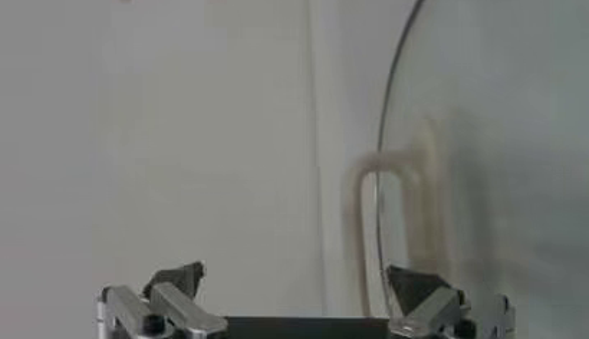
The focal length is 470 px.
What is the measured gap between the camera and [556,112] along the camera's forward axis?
200mm

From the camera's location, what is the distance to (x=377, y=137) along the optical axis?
406 millimetres

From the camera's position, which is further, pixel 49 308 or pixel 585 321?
pixel 49 308

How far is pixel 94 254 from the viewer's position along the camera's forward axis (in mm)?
589

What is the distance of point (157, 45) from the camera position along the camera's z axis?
0.593 meters

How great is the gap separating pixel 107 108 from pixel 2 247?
0.718ft

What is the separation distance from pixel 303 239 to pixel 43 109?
0.369 meters

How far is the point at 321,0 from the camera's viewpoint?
21.64 inches

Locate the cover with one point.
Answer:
(565, 163)

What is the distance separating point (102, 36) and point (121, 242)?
0.262 metres

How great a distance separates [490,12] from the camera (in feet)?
0.767

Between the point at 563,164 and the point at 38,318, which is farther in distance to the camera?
the point at 38,318

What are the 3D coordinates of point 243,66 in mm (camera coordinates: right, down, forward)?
(-66, -132, 601)

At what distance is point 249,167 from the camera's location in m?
0.603

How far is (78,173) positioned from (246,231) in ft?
0.739

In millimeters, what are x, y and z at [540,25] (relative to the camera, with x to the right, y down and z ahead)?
(105, -61, 202)

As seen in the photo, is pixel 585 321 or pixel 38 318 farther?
pixel 38 318

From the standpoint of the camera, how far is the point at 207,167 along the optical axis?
0.599 meters
